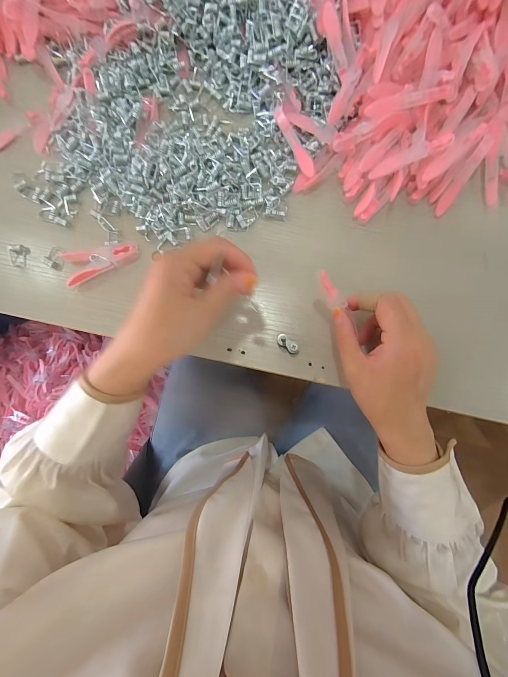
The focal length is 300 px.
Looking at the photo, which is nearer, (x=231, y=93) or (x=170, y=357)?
(x=170, y=357)

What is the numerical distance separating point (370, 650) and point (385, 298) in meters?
0.242

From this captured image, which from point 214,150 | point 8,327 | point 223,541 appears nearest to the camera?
point 223,541

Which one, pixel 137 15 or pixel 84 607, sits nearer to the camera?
pixel 84 607

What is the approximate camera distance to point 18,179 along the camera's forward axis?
1.136ft

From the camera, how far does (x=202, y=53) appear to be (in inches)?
14.03

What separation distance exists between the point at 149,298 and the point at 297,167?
22.4 centimetres

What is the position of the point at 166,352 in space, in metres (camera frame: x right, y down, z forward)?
(-0.067, 0.013, 0.230)

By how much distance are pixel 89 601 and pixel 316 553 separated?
15.8 centimetres

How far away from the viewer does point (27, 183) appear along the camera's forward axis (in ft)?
1.133

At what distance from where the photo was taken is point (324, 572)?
0.205m

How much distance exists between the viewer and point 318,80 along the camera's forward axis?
33.5cm

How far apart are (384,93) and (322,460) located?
17.82 inches

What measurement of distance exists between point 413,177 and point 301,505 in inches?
13.98

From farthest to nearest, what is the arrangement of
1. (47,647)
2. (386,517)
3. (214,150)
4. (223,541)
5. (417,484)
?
(214,150)
(386,517)
(417,484)
(223,541)
(47,647)

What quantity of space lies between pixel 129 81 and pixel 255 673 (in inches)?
20.56

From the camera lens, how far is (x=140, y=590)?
18.1cm

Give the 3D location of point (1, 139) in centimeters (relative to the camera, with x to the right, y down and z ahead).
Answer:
(-28.4, -22.1, 35.8)

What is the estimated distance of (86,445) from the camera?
24.4cm

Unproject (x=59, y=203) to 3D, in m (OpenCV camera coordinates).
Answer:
(-0.211, -0.144, 0.339)

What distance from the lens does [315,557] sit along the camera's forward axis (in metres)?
0.217

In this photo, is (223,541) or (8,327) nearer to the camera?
(223,541)

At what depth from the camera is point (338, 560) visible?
0.221 metres
